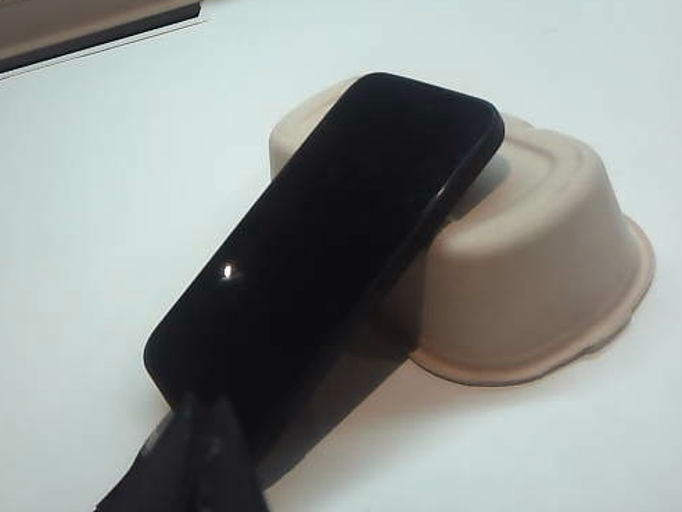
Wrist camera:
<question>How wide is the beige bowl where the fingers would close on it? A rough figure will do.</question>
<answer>roughly 7 centimeters</answer>
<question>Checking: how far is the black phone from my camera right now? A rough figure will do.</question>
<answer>roughly 23 centimeters</answer>
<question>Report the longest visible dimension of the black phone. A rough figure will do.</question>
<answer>roughly 15 centimeters</answer>
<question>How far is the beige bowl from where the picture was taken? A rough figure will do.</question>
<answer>roughly 22 centimeters</answer>
